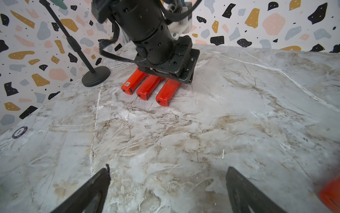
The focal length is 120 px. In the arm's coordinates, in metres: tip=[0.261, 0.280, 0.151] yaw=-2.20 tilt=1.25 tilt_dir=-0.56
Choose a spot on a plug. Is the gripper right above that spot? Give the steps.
Plug: pixel (166, 102)
Where the gripper would land: (184, 202)
Error right in the picture ≈ -0.026 m
Error up in the picture ≈ 0.191 m
Picture right, in the arm's axes = (cos(yaw), sin(yaw)) = (cos(-2.20), sin(-2.20)) = (-0.589, -0.808)
Picture up, in the arm's axes = (-sin(yaw), cos(yaw)) = (0.808, -0.589)
Move = error right · picture right + error up · picture up = -0.026 · (-0.589, -0.808) + 0.191 · (0.808, -0.589) = (0.170, -0.091) m
Goal = tip + move = (0.261, 0.280) + (0.170, -0.091) = (0.431, 0.189) m
Length of the move = √(0.170² + (-0.091)²) = 0.193 m
Lined up (within 0.02 m)? 0.193 ≥ 0.02, so no
